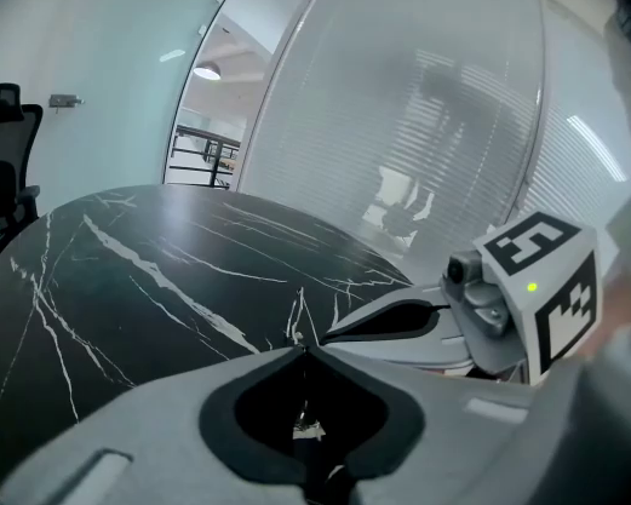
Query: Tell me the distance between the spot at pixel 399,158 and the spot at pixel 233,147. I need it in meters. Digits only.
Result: 2.183
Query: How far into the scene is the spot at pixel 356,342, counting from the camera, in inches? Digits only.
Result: 4.9
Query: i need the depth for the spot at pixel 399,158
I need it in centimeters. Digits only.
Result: 58.7
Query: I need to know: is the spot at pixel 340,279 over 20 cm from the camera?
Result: Yes.
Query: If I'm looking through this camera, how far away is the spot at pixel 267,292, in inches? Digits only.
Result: 8.6
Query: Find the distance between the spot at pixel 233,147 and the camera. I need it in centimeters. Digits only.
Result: 201.1
